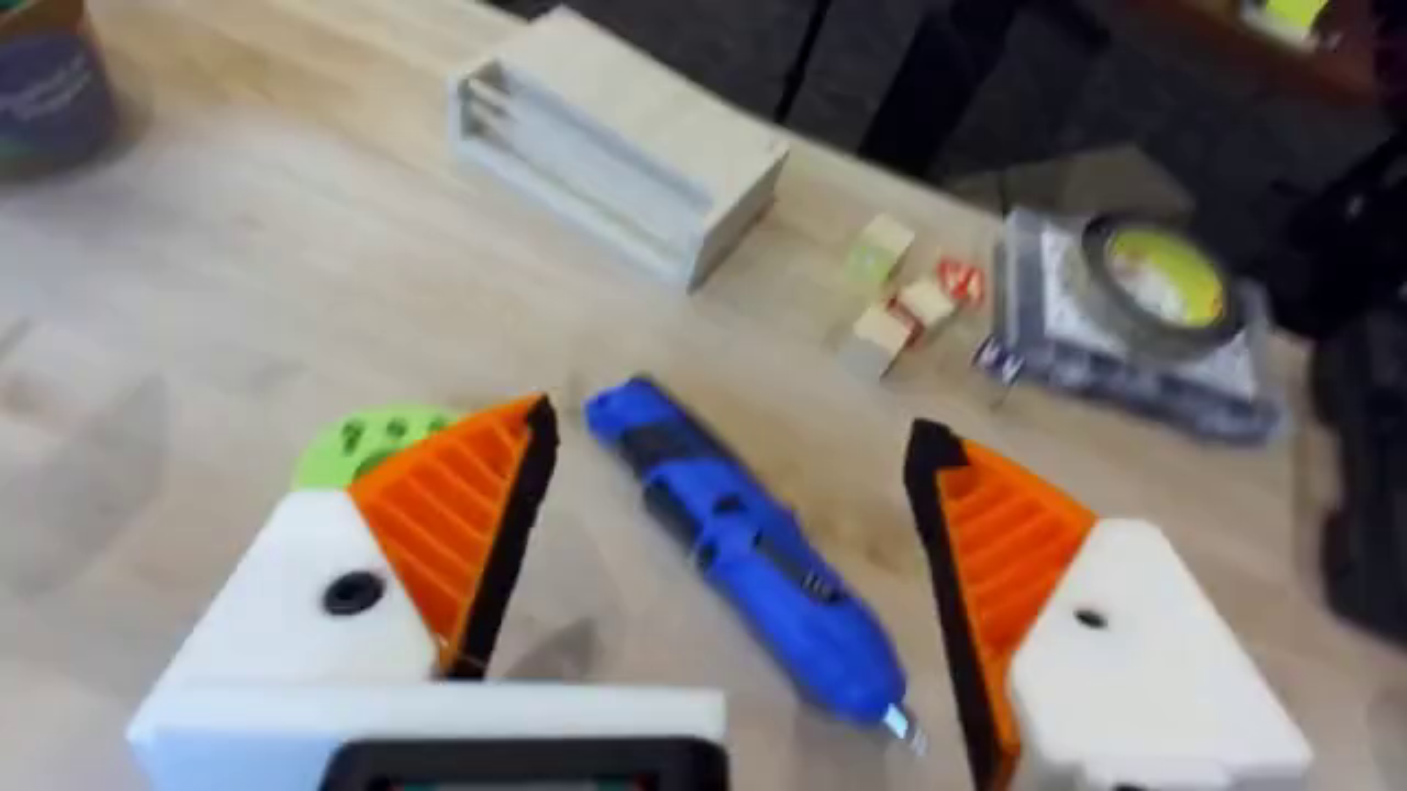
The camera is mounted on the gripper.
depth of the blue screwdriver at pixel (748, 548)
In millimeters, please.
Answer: 368 millimeters
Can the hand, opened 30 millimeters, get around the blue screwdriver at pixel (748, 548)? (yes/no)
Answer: No
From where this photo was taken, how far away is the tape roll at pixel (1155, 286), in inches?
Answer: 21.5 inches
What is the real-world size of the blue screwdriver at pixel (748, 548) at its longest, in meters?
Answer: 0.212 meters
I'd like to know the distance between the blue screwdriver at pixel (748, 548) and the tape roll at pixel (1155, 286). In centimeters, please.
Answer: 36.3 centimeters
